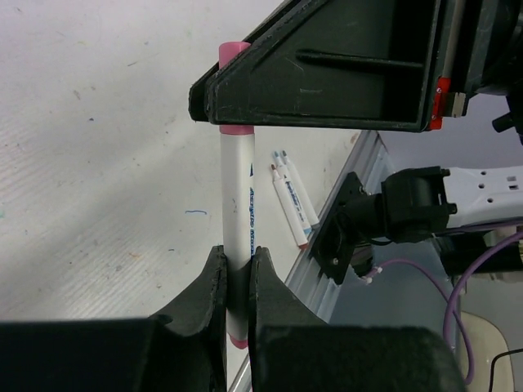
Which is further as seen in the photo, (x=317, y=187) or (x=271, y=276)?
(x=317, y=187)

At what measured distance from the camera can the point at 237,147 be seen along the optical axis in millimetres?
109

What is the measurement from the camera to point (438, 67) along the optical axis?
11.8 cm

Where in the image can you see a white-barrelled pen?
(238, 196)

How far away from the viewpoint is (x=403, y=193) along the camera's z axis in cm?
39.1

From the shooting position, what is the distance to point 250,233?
12.1cm

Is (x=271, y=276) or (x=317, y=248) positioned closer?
(x=271, y=276)

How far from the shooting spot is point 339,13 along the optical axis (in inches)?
4.30

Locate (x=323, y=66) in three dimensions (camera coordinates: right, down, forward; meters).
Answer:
(0.020, -0.046, 0.110)

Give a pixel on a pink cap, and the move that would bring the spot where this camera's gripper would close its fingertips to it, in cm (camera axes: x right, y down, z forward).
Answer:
(234,51), offset (-0.2, -7.3, -4.4)

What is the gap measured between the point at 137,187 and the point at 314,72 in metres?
0.20

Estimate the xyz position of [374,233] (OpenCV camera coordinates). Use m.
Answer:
(0.146, 0.047, 0.429)

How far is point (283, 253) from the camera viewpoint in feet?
1.24

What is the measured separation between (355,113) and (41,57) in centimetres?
23.5

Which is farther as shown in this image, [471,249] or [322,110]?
[471,249]

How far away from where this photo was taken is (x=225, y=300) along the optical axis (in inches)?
3.32

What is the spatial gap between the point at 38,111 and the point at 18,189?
0.187 feet

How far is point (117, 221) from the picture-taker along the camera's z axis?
0.24 meters

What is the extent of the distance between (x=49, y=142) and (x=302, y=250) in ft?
0.96
